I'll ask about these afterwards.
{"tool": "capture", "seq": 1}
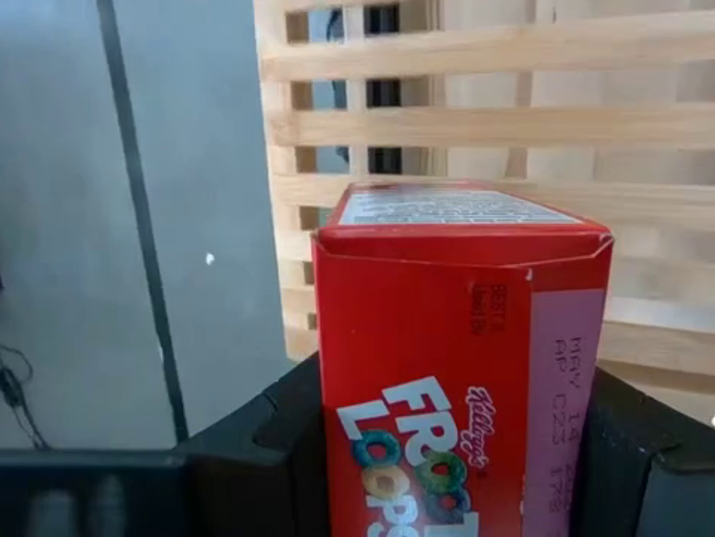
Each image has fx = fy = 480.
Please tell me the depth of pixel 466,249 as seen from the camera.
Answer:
6.2 cm.
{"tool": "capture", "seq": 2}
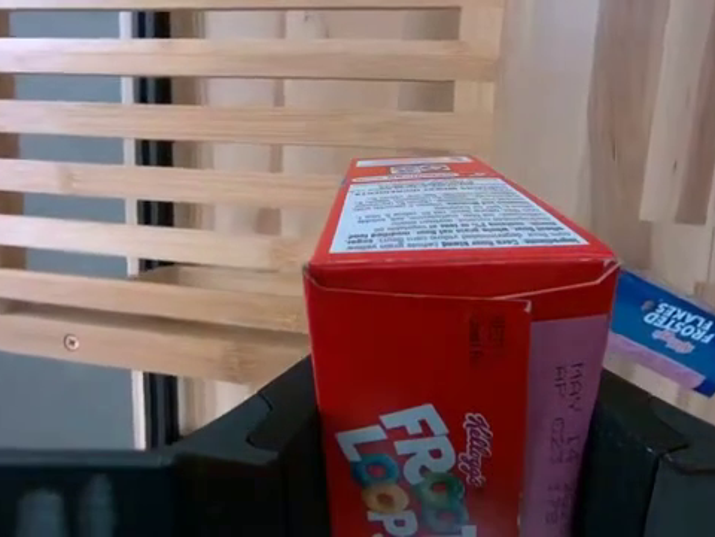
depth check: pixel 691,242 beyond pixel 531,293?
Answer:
Yep.
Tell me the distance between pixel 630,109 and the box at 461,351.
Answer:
32.7 cm.
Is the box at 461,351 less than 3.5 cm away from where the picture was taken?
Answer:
Nope.
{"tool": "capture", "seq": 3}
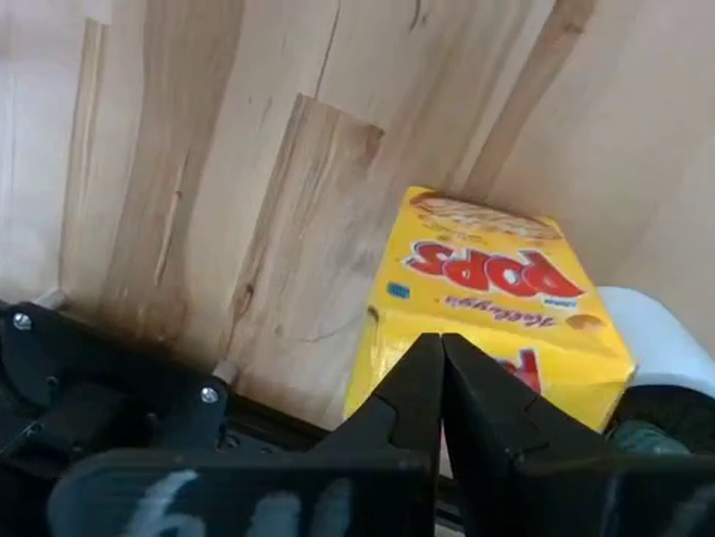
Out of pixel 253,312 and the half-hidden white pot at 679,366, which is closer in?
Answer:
The half-hidden white pot at 679,366.
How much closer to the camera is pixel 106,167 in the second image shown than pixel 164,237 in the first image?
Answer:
151.7 cm.
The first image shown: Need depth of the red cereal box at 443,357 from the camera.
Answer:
6.6 cm.
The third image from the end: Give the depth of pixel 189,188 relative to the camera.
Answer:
162.2 cm.
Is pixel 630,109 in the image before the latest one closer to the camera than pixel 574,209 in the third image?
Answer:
Nope.
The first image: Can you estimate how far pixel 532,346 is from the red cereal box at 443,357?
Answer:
1.2 cm.
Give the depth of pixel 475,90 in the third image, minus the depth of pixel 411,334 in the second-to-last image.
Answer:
14.6 cm.
